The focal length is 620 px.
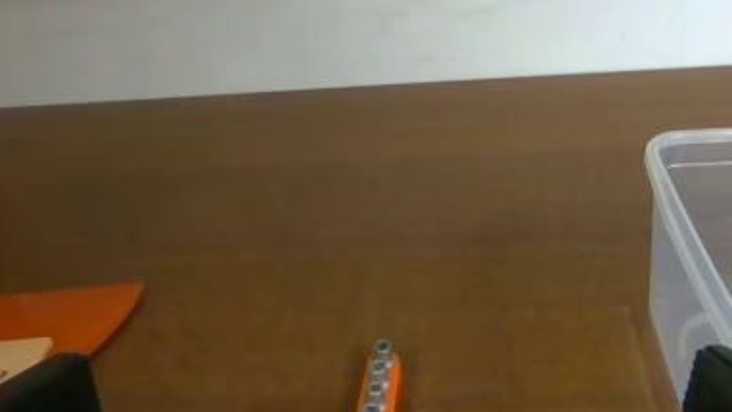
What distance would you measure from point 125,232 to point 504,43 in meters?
0.384

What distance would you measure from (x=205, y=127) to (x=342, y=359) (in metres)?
0.340

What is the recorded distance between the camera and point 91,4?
2.054ft

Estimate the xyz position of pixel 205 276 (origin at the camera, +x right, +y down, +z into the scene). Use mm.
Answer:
(-100, 44, 402)

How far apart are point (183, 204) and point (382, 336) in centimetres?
21.6

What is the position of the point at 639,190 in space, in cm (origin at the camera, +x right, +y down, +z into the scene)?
(19.0, -1.1, 42.4)

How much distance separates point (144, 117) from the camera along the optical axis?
24.91 inches

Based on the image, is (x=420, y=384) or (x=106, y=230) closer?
(x=420, y=384)

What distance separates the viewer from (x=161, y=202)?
19.19 inches

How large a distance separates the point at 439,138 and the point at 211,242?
206 mm

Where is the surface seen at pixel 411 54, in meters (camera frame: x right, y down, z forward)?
(0.045, -0.152, 0.616)

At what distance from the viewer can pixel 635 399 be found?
0.285m

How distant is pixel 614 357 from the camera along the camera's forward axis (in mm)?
308

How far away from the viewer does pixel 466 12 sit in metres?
0.585

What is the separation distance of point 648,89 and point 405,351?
1.252 feet

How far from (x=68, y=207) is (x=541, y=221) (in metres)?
0.358

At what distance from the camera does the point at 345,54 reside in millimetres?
624

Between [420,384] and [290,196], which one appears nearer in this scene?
[420,384]

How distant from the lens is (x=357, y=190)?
468 millimetres

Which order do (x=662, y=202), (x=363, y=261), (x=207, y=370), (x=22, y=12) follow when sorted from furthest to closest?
(x=22, y=12) → (x=363, y=261) → (x=207, y=370) → (x=662, y=202)

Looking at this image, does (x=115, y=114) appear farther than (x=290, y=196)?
Yes

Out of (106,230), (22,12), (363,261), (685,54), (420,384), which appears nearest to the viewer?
(420,384)

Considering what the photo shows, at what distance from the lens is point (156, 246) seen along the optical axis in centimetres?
43.7
